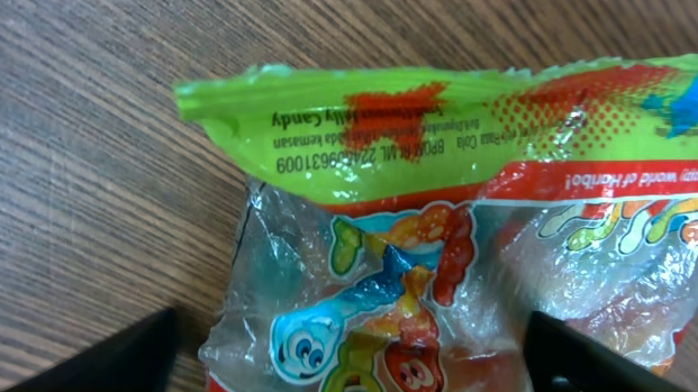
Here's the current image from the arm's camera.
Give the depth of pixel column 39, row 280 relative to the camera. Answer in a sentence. Pixel column 39, row 280 lies at roughly 8.8 centimeters from the camera.
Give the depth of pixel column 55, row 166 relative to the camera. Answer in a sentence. Pixel column 55, row 166 lies at roughly 8.1 centimeters from the camera.
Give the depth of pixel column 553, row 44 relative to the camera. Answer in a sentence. Pixel column 553, row 44 lies at roughly 9.4 centimeters from the camera.
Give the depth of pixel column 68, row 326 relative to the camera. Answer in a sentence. Pixel column 68, row 326 lies at roughly 9.4 centimeters from the camera.
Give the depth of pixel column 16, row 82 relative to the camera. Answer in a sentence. Pixel column 16, row 82 lies at roughly 7.5 centimeters from the camera.
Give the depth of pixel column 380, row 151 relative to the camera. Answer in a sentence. Pixel column 380, row 151 lies at roughly 7.7 centimeters from the camera.
